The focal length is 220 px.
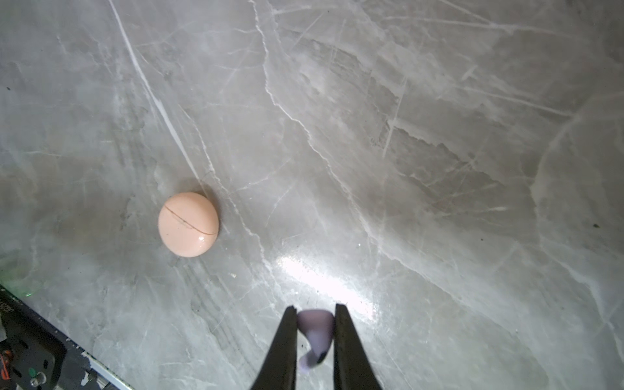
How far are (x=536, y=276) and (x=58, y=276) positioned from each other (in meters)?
0.431

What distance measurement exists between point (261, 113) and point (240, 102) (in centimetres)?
1.9

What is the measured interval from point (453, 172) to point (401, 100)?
58mm

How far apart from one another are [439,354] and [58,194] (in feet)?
1.233

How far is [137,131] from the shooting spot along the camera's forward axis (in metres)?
0.196

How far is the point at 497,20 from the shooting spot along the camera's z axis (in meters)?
0.135

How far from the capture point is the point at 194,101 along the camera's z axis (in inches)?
7.15

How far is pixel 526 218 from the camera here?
143 mm

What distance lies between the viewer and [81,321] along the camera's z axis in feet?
0.772

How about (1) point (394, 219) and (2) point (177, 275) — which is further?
(2) point (177, 275)

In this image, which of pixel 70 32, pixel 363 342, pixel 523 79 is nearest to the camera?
pixel 523 79

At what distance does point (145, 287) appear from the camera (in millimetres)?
213

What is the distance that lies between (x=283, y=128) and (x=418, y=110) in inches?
3.81

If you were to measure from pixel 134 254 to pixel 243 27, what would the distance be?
0.215m

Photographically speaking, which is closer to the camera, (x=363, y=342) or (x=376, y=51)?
(x=376, y=51)

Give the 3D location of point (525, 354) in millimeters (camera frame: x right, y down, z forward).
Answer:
(149, 104, 151)

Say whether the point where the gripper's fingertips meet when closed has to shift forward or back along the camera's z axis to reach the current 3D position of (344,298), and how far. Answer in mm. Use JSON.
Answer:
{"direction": "forward", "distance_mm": 78}

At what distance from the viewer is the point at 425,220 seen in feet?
0.510

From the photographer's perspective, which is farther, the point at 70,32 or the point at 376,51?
the point at 70,32

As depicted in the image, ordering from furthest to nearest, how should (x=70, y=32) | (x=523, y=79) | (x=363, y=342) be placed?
(x=70, y=32)
(x=363, y=342)
(x=523, y=79)

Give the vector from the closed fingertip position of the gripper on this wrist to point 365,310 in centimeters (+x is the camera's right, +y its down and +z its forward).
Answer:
(4.2, 3.4, 7.6)

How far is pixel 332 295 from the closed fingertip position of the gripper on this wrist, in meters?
0.085

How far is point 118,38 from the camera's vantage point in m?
0.190

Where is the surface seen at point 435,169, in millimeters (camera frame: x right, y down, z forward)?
(86, -16, 151)

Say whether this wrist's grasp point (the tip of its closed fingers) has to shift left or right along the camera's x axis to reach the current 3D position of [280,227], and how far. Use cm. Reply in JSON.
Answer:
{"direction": "left", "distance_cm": 2.5}

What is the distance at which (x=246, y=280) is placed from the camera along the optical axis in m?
0.189

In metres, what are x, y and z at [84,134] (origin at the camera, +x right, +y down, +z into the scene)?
(-0.216, -0.054, 0.208)
